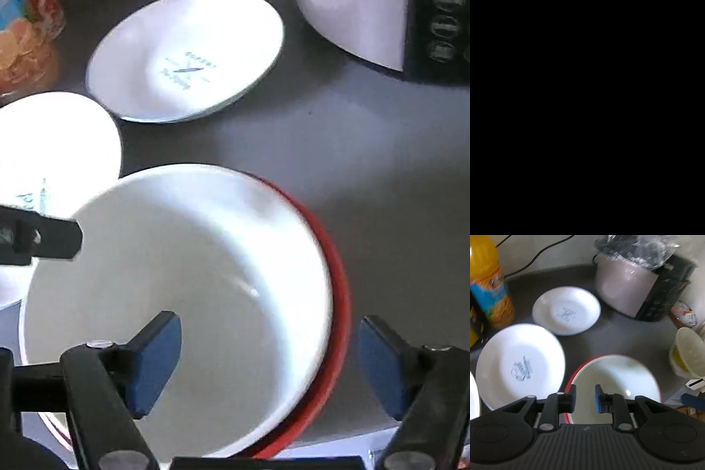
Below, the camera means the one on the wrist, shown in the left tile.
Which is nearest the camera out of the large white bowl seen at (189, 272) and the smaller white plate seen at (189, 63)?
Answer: The large white bowl, I think.
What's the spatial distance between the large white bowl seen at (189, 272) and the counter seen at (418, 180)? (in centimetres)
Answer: ~19.5 cm
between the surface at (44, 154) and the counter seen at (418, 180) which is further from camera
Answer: The surface at (44, 154), it's more distant.
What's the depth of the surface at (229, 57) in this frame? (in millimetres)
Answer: 418 mm.
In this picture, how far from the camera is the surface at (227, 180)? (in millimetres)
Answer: 203 mm from the camera.
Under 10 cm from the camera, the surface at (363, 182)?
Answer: No.
